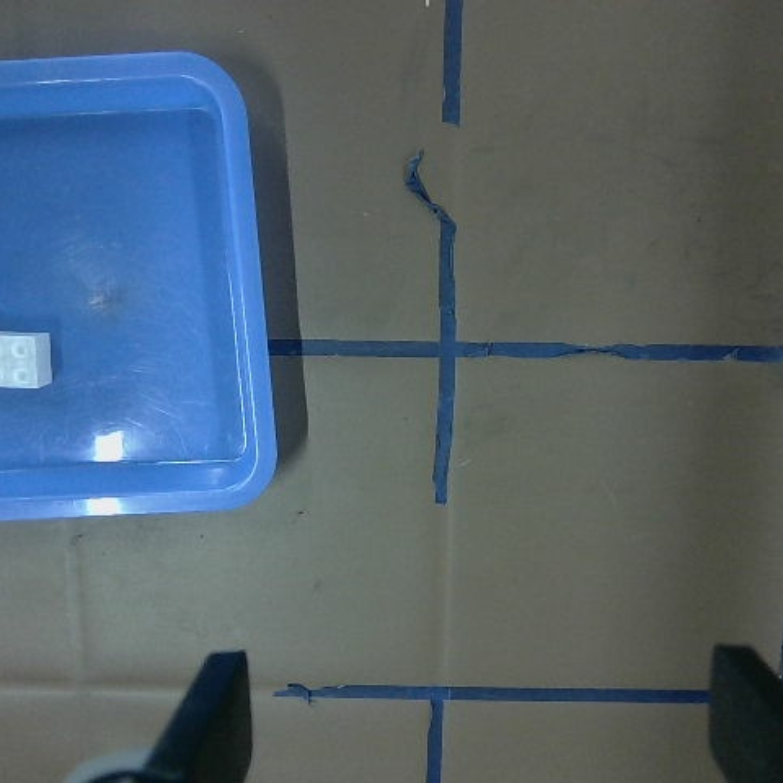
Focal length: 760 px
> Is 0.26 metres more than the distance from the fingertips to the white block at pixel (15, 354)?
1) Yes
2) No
2) No
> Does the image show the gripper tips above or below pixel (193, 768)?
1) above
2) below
1) above
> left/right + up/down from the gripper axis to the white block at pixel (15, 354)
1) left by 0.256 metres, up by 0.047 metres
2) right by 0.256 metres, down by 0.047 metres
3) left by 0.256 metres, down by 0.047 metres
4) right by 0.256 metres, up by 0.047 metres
1) left by 0.256 metres, up by 0.047 metres
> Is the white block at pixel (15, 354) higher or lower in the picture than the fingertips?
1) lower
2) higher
2) higher
